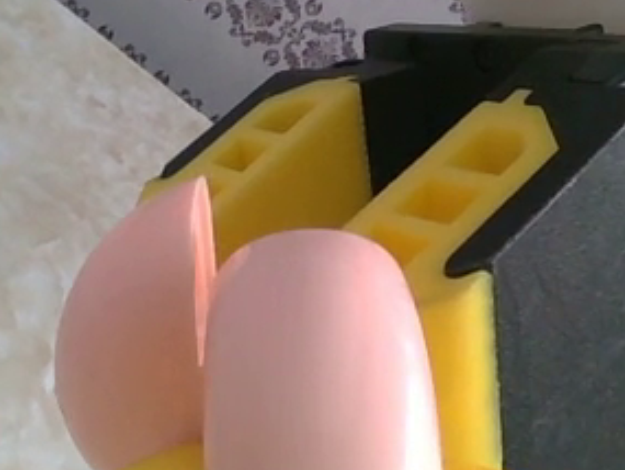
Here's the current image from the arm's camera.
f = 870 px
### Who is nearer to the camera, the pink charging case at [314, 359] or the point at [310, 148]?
pink charging case at [314, 359]

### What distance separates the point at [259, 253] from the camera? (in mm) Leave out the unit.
80

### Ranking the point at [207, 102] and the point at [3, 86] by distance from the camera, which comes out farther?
point at [207, 102]

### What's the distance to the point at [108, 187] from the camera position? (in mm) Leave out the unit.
528

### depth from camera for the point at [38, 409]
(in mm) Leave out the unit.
395

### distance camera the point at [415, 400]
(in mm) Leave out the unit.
71

